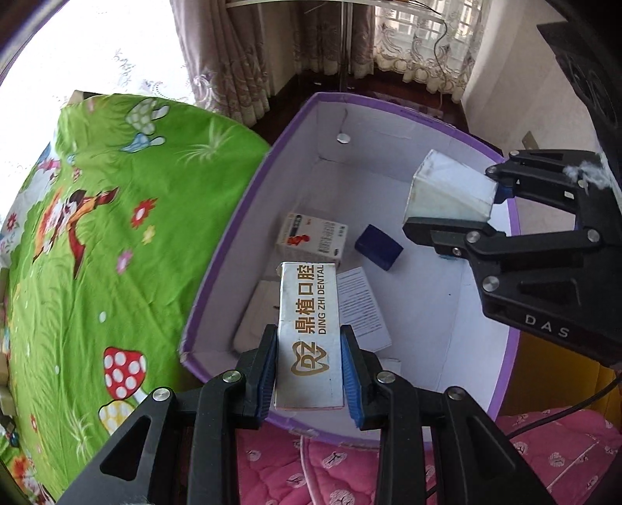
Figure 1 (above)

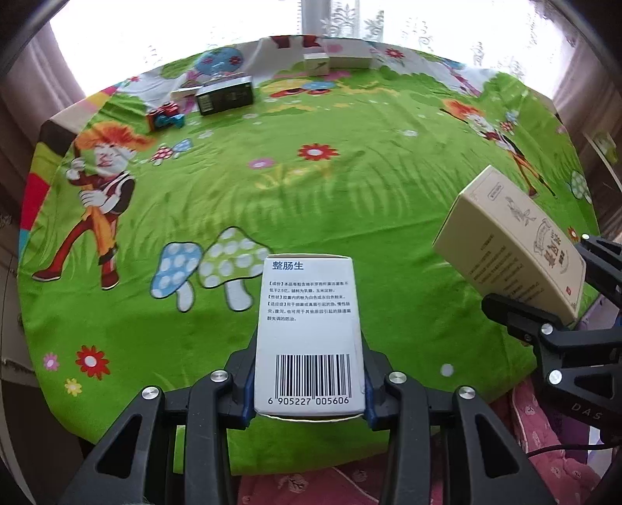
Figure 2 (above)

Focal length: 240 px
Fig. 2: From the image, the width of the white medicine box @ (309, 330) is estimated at 4 centimetres.
